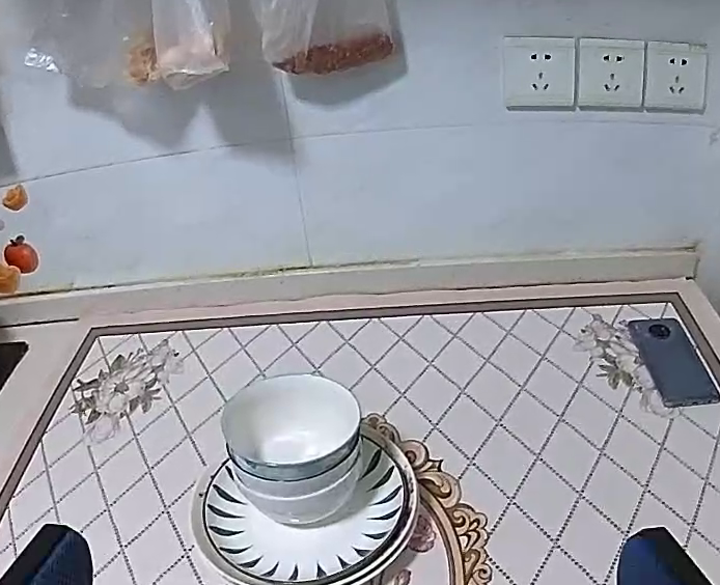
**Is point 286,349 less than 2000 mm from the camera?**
yes

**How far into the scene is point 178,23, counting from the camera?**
631 mm

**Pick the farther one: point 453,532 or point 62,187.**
point 62,187

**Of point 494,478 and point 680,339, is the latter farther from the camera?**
yes

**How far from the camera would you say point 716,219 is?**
848 mm

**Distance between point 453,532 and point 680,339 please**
421 mm

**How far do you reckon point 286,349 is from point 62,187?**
406 mm

